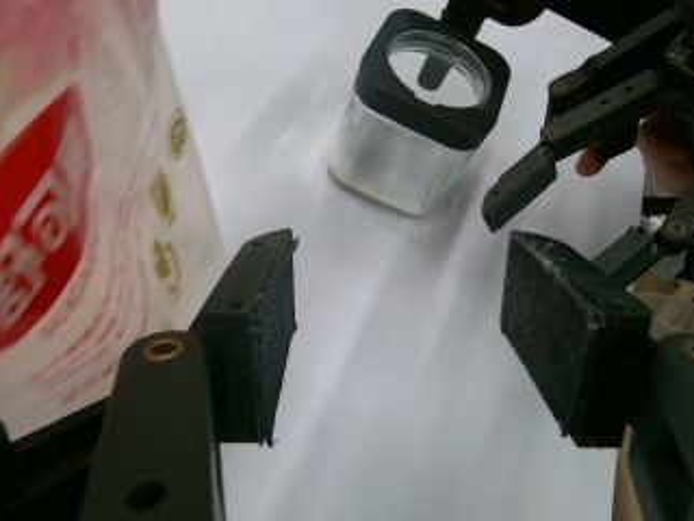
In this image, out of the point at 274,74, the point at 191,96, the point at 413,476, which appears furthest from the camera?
the point at 274,74

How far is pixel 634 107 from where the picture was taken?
0.195m

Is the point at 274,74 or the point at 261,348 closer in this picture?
the point at 261,348

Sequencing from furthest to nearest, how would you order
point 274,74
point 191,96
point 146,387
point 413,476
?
point 274,74
point 191,96
point 413,476
point 146,387

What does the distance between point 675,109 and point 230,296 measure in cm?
20.6

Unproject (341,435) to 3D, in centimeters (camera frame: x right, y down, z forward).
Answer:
(-0.3, 8.3, 22.4)

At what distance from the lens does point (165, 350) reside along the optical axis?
0.238ft

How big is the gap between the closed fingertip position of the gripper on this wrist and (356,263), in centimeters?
15.8

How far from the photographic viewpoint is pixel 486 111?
0.230 m

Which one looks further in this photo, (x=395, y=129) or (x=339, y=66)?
(x=339, y=66)

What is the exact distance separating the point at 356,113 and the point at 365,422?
155 mm

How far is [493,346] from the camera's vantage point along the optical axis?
10.53 inches

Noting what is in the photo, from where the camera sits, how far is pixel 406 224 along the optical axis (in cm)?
29.0

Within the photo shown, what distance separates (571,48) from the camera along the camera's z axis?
1.393 ft

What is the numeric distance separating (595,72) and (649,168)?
0.232 feet

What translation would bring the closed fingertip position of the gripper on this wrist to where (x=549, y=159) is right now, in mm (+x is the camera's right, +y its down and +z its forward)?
(77, -46, 91)

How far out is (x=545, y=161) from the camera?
0.663 feet

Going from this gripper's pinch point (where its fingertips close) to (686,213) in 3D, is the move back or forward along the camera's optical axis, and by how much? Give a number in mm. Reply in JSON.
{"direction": "forward", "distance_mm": 69}

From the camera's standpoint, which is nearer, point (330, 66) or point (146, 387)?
point (146, 387)

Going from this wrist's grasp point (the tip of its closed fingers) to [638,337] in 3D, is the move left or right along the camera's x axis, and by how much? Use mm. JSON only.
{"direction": "right", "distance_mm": 33}

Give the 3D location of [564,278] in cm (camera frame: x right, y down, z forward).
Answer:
(3.7, 0.3, 8.0)

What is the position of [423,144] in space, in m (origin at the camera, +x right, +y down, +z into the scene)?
(0.039, -0.059, 0.237)

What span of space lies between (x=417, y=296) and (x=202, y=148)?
0.153 m

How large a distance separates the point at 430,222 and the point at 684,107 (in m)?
0.142

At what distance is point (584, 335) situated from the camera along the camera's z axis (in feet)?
0.237

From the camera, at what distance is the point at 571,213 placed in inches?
12.99
